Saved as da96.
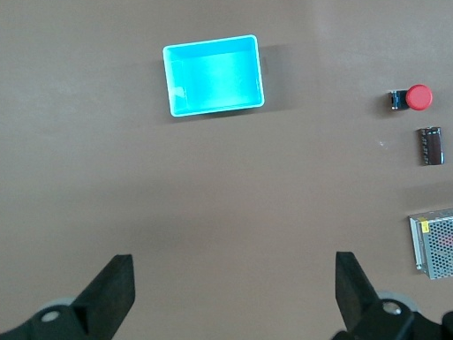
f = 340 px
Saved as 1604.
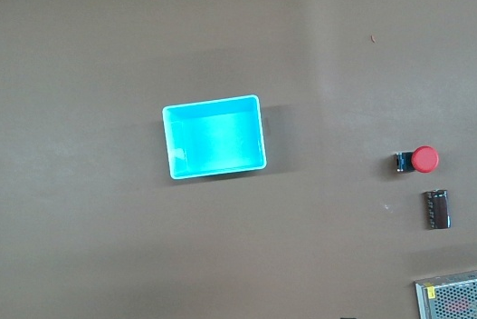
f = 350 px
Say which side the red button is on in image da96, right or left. right
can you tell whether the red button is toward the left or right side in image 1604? right
